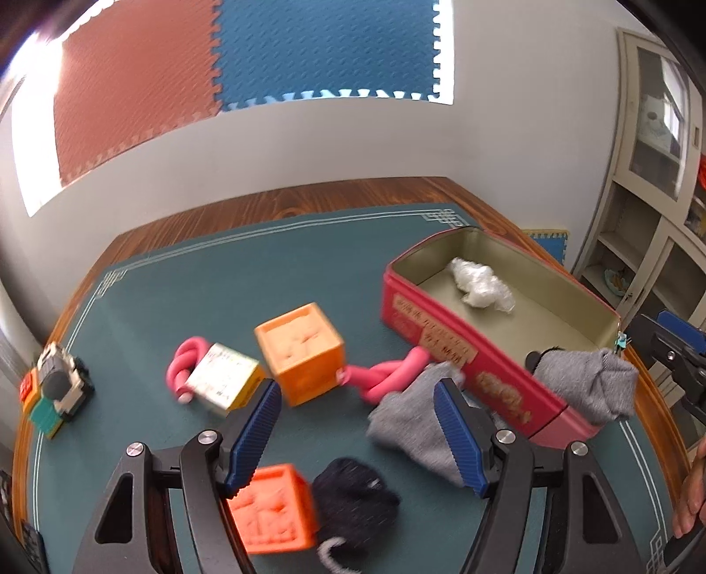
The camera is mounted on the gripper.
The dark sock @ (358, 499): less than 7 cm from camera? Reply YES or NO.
NO
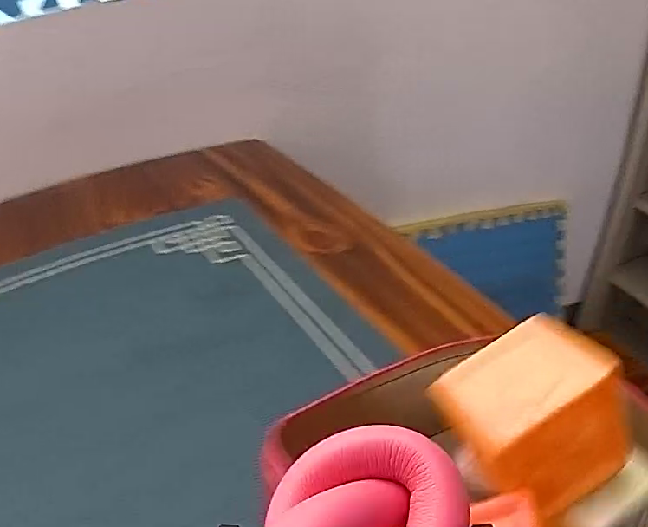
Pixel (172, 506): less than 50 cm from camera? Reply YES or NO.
YES
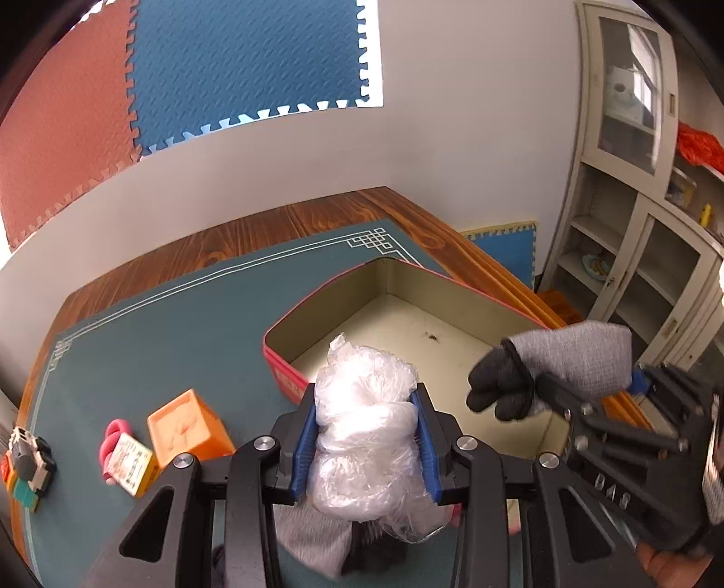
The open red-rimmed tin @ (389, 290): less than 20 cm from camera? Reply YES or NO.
NO
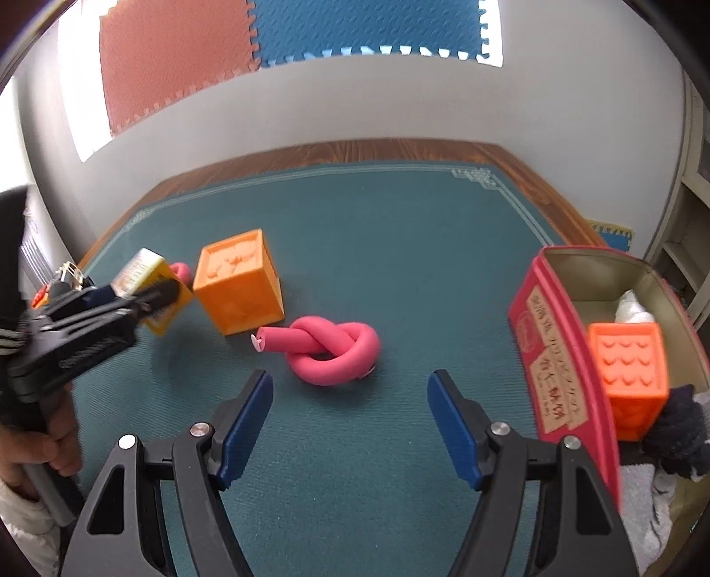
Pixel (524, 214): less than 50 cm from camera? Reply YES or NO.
YES
